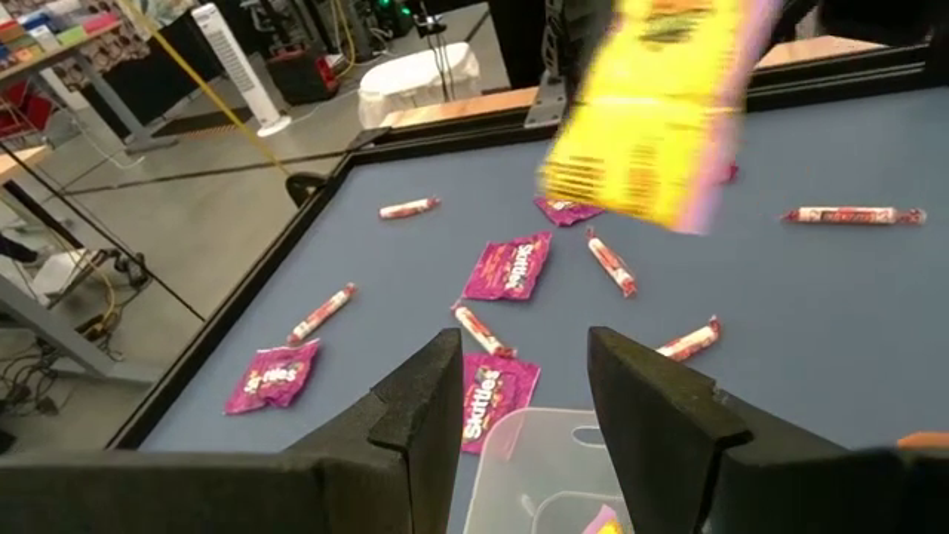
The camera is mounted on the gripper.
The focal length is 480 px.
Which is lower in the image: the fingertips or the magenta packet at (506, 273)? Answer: The fingertips.
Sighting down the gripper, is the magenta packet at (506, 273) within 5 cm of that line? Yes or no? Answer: No.
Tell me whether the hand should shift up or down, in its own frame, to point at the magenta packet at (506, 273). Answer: Down.
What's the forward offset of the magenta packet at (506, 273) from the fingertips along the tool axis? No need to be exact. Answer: Approximately 33 cm.
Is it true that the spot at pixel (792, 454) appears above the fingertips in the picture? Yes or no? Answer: No.
